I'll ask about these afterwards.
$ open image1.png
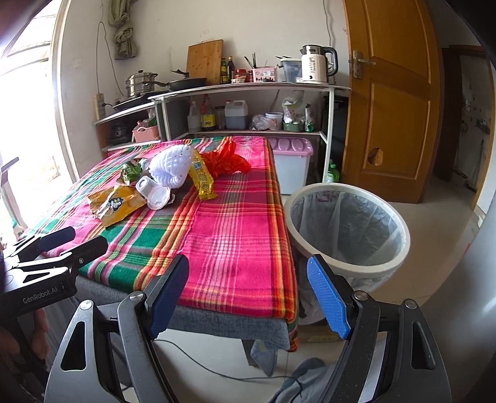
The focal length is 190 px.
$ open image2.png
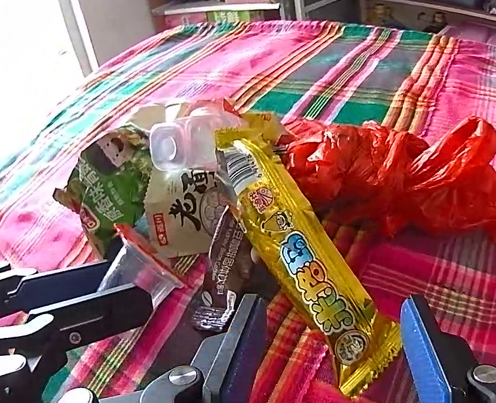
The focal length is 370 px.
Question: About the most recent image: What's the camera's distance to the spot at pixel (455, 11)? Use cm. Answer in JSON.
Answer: {"value_cm": 87.7}

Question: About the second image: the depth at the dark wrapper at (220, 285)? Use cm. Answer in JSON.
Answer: {"value_cm": 15.7}

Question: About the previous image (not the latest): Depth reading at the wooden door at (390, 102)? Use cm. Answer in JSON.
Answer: {"value_cm": 76.7}

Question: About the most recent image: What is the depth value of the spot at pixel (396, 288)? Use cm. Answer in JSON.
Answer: {"value_cm": 14.9}

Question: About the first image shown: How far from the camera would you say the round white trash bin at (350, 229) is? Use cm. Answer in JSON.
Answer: {"value_cm": 40.8}

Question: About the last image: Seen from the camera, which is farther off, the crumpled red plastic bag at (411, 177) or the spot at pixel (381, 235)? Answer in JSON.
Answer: {"value": "spot at pixel (381, 235)"}

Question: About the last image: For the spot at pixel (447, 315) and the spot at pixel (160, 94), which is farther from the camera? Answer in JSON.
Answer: {"value": "spot at pixel (160, 94)"}

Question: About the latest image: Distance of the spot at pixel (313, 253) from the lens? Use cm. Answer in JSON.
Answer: {"value_cm": 13.1}

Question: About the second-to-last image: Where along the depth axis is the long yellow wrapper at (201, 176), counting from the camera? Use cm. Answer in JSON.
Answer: {"value_cm": 26.8}

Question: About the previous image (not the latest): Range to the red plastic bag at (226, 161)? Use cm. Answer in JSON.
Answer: {"value_cm": 32.5}

